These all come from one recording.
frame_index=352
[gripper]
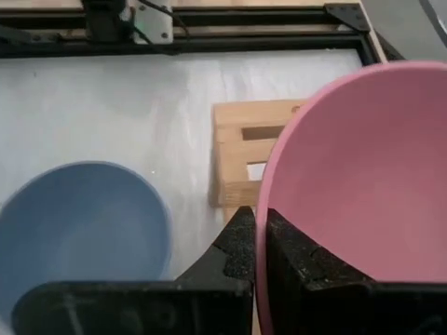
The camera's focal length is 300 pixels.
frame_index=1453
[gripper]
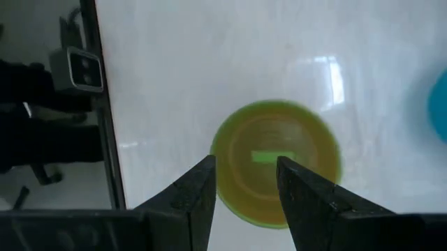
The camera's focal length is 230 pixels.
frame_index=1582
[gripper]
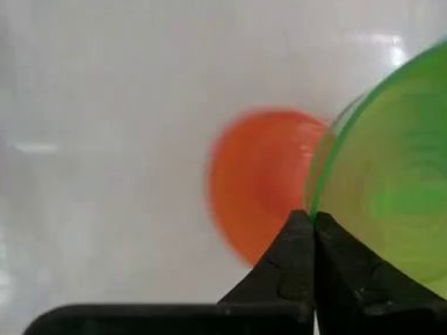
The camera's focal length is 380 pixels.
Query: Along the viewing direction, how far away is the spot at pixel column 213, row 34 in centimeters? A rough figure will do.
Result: Close to 30 centimeters.
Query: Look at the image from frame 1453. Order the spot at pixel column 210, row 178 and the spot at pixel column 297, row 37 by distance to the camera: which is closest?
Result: The spot at pixel column 210, row 178 is closer to the camera.
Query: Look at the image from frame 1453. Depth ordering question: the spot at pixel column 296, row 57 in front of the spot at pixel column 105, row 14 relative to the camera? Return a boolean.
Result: true
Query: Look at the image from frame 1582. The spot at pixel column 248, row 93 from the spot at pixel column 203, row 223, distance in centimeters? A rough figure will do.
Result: ~11 centimeters
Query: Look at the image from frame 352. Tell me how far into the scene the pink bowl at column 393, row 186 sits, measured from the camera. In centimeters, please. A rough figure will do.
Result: The camera is 15 centimeters from the pink bowl at column 393, row 186.
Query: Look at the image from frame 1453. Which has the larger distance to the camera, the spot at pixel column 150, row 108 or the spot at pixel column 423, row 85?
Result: I think the spot at pixel column 150, row 108.
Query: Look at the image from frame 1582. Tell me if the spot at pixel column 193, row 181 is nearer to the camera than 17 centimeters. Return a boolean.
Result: false
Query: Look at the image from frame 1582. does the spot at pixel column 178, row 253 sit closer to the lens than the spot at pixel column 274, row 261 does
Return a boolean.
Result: false
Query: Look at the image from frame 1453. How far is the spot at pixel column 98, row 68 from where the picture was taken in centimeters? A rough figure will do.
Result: The spot at pixel column 98, row 68 sits about 29 centimeters away.
